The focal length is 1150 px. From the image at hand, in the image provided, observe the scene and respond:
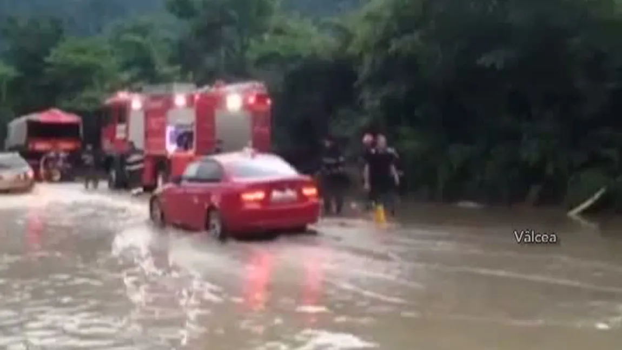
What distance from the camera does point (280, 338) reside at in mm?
9961

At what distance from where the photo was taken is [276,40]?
49.7 m

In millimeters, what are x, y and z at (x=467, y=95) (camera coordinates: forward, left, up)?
(29375, -3972, 2024)

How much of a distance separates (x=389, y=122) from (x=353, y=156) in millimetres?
1838

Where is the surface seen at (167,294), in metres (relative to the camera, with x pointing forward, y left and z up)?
(12.75, 1.58, -1.32)

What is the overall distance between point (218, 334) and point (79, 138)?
40.7 m

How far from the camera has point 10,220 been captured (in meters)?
23.7

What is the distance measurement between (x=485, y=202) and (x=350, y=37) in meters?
10.00

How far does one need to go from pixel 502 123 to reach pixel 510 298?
53.6 feet

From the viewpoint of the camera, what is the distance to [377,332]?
10242 millimetres

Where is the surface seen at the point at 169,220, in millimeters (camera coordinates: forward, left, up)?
(20984, 2572, -836)

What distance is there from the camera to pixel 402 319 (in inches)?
429

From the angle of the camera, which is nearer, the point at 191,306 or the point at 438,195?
the point at 191,306

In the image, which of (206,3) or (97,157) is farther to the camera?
(206,3)

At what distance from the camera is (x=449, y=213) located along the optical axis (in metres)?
24.8

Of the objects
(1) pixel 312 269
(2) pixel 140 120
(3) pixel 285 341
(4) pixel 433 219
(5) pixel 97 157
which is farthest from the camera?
(5) pixel 97 157

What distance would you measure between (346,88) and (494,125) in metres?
8.14

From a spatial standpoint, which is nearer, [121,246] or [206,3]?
[121,246]

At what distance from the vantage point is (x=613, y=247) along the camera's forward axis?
55.6ft

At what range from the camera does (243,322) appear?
10.8 metres

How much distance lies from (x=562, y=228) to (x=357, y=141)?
41.1 feet

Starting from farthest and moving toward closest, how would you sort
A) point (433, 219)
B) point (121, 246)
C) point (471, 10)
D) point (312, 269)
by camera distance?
point (471, 10)
point (433, 219)
point (121, 246)
point (312, 269)

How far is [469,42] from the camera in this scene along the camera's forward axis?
2794 cm
